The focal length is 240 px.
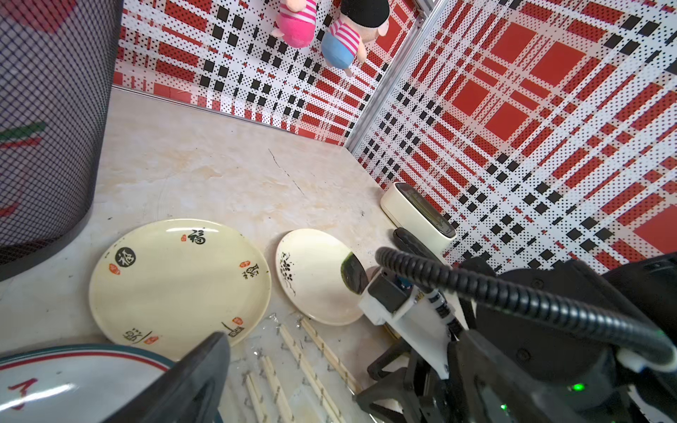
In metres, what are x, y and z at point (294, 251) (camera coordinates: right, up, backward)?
(-0.070, -0.058, -0.350)

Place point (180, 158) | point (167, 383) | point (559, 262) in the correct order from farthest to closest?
point (559, 262)
point (180, 158)
point (167, 383)

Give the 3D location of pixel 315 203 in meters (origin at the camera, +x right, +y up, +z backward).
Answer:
(-0.053, 0.010, -0.484)

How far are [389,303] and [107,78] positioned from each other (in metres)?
0.273

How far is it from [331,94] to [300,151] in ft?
0.735

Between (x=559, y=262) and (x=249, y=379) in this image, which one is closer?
(x=249, y=379)

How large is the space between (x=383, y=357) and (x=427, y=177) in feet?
1.864

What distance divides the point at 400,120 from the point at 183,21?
0.602m

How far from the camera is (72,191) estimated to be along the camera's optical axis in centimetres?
18.7

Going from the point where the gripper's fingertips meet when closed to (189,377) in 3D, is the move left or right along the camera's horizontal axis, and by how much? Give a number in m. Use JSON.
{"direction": "left", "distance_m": 0.049}

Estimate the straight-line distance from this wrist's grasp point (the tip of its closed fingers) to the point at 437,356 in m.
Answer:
0.151

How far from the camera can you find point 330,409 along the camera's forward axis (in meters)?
0.232

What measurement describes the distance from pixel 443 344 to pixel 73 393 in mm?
265

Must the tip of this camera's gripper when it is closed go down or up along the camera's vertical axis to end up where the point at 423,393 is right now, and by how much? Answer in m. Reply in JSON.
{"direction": "down", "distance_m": 0.097}

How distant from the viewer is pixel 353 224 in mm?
509

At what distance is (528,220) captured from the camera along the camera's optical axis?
58.6 cm

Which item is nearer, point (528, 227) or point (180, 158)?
point (180, 158)

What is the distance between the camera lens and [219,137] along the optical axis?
464 millimetres

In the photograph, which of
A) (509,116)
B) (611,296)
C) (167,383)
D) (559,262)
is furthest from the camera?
(509,116)

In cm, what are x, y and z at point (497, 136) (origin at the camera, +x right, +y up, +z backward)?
(40.4, 17.8, -62.1)

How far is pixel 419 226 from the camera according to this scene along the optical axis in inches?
22.20

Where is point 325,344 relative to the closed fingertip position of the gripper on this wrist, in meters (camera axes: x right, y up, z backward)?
(-0.019, -0.099, -0.184)

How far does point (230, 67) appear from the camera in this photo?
53.7cm

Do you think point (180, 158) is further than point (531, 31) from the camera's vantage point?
No

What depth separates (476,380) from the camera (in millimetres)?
81

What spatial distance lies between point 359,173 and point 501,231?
41.1 centimetres

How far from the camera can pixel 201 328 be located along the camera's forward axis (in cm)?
21.9
